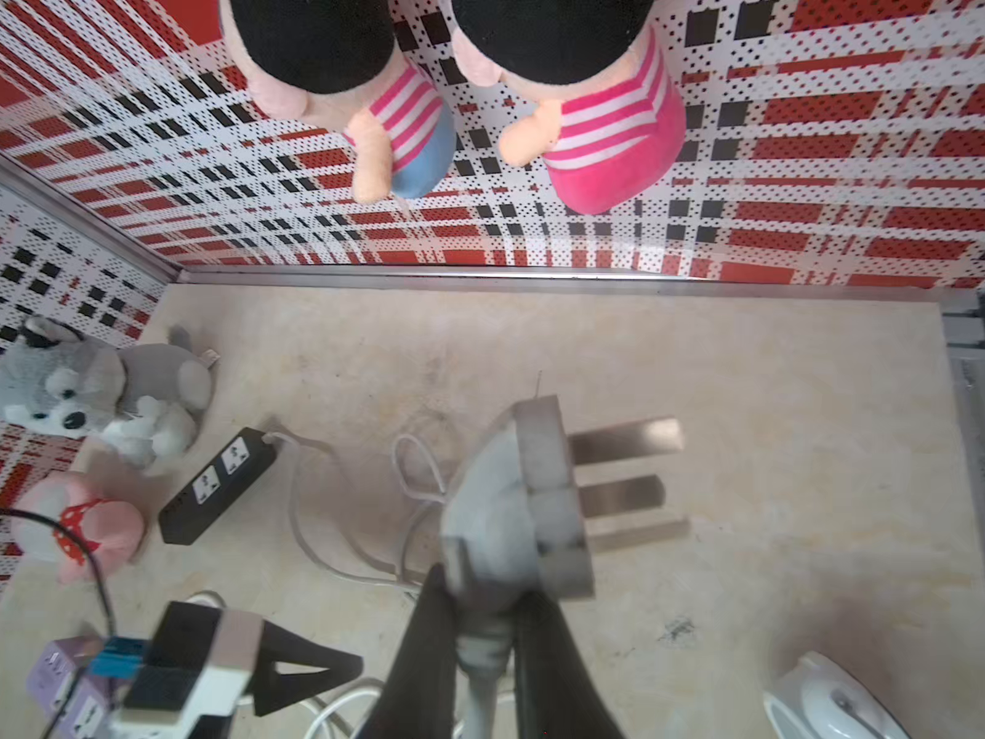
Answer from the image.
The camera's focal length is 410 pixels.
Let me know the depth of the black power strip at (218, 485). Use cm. 53.0 cm
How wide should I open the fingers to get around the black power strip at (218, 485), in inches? 2.4 in
